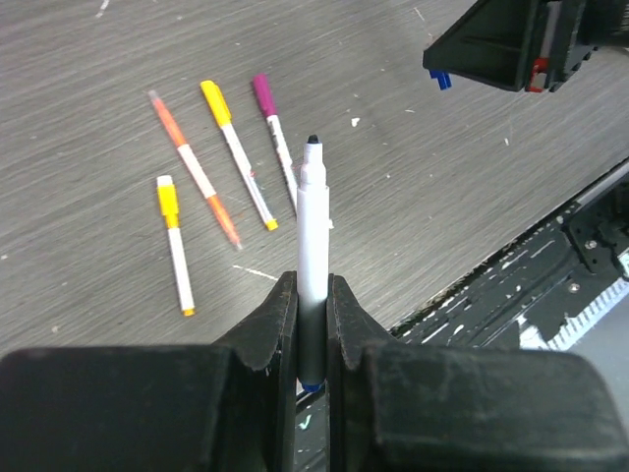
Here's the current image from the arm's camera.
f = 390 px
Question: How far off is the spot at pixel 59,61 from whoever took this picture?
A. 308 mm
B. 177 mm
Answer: A. 308 mm

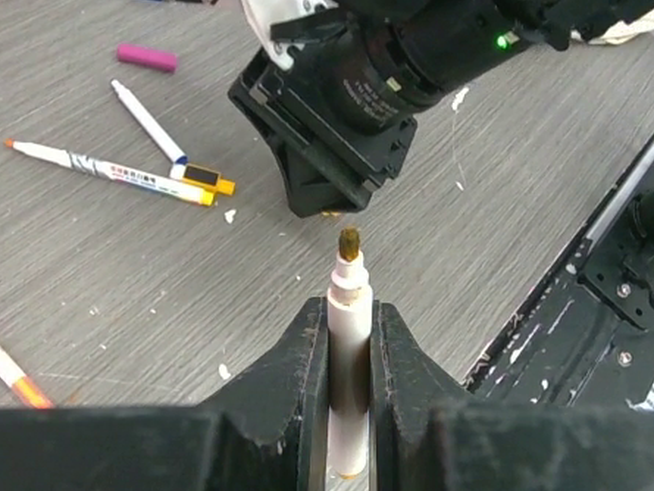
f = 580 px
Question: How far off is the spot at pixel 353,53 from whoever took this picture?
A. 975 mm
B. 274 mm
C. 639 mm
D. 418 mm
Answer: B. 274 mm

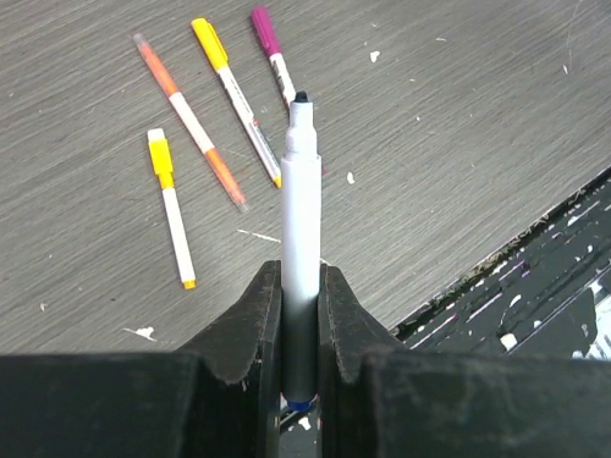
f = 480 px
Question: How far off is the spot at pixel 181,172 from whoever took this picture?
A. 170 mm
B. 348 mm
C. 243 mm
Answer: B. 348 mm

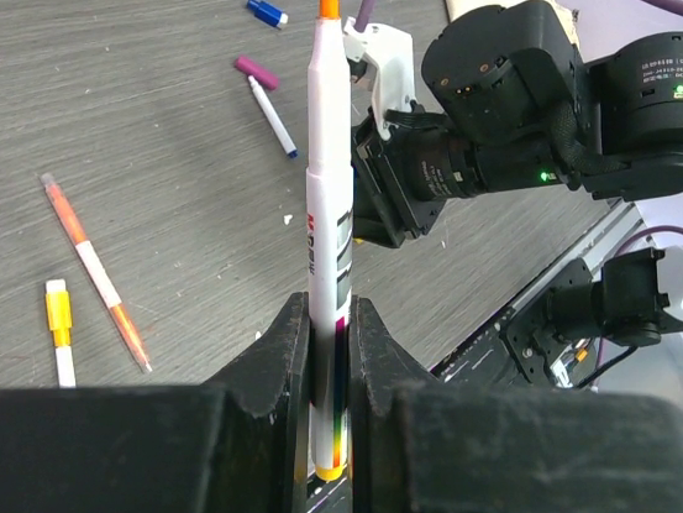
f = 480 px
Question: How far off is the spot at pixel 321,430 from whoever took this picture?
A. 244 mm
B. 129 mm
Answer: B. 129 mm

